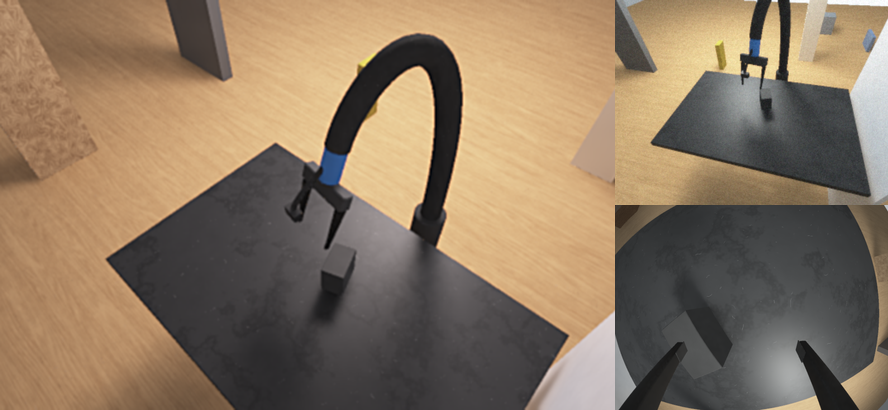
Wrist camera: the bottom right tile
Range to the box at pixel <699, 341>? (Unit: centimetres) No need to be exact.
13 centimetres.
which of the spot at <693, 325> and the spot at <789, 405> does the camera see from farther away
The spot at <789, 405>.
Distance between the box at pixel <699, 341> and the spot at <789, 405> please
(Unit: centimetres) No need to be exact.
137 centimetres.
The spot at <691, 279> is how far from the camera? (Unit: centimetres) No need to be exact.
21 centimetres.
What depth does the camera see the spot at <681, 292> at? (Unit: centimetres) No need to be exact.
21 centimetres.
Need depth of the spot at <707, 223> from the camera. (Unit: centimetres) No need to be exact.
20 centimetres.
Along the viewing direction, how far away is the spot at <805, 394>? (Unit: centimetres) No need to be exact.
23 centimetres.
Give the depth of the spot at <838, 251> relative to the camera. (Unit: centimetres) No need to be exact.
20 centimetres.
